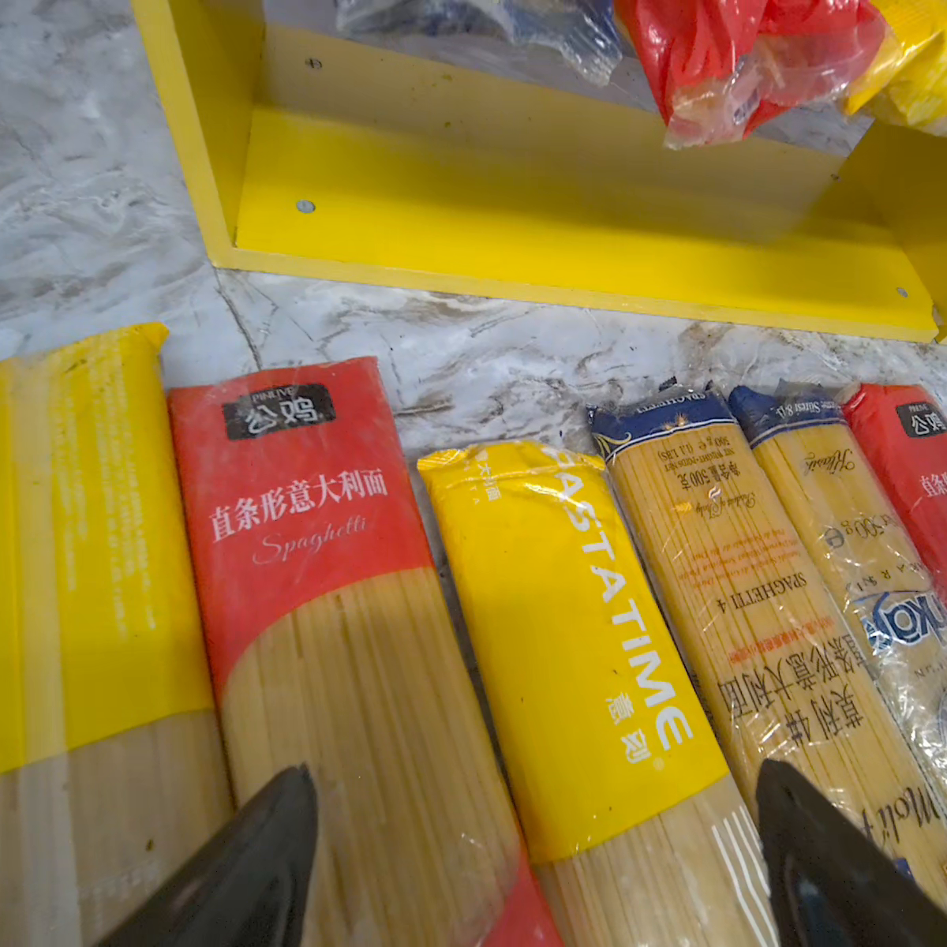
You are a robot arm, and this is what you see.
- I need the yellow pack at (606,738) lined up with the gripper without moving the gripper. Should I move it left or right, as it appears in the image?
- left
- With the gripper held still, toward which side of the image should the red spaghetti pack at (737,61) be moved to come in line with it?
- left
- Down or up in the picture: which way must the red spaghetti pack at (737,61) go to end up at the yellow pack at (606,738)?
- down
